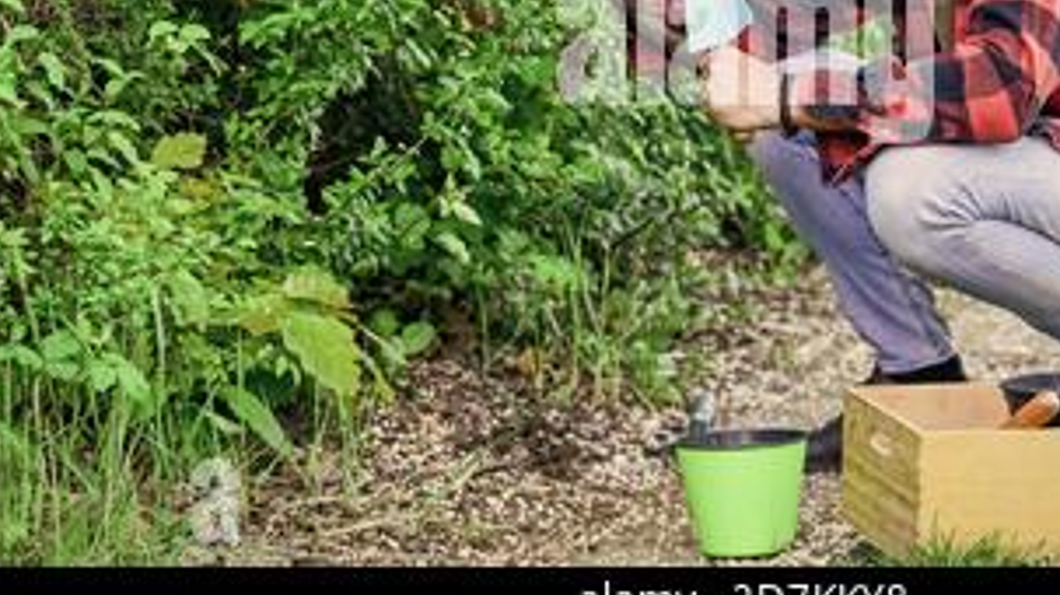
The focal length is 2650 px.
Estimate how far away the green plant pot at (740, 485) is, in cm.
386.7
